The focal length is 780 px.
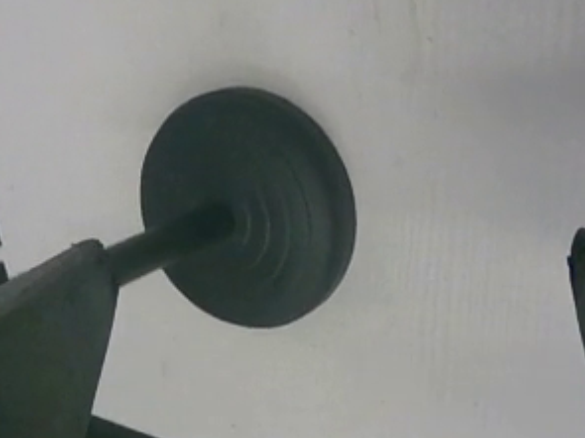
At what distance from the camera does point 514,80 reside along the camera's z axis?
0.281 metres

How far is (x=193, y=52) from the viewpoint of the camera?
358 millimetres

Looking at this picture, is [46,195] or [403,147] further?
[46,195]

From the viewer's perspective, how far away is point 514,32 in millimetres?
276

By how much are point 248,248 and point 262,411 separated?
0.094m

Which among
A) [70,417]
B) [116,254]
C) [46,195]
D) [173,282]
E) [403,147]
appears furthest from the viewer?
[46,195]

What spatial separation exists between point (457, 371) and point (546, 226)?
0.077 metres

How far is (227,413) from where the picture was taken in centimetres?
40.6

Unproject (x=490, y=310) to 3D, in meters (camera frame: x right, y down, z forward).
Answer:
(0.080, 0.037, 0.311)

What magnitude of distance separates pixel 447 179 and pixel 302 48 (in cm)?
8.3

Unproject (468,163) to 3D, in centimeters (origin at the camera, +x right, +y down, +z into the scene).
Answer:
(7.0, -2.2, 29.9)

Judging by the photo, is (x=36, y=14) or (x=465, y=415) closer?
(x=465, y=415)

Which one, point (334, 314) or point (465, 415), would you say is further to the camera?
point (334, 314)

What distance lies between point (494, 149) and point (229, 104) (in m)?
0.119

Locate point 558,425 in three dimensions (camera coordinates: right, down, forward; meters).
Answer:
(0.106, 0.082, 0.308)

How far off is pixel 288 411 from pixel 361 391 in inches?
1.77

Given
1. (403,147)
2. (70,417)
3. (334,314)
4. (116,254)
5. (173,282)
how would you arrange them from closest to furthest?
(70,417) → (116,254) → (403,147) → (334,314) → (173,282)

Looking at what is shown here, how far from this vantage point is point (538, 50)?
10.77 inches

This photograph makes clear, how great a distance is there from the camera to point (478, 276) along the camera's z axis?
0.310 m

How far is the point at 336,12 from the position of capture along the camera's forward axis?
31.3cm

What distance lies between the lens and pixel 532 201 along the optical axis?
29.0 centimetres

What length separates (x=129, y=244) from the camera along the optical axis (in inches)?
11.85

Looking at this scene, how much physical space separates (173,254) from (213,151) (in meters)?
0.053
